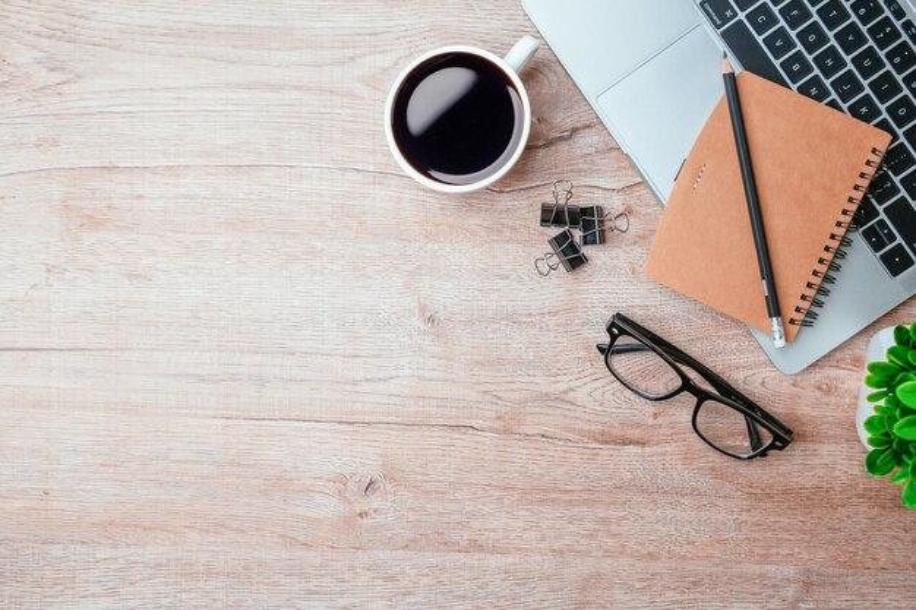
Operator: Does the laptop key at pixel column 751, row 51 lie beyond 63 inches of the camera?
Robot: No.
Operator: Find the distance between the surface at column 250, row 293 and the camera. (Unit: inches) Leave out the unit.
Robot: 31.8
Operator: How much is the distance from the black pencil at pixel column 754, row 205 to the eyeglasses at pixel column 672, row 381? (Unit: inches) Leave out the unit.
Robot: 5.1
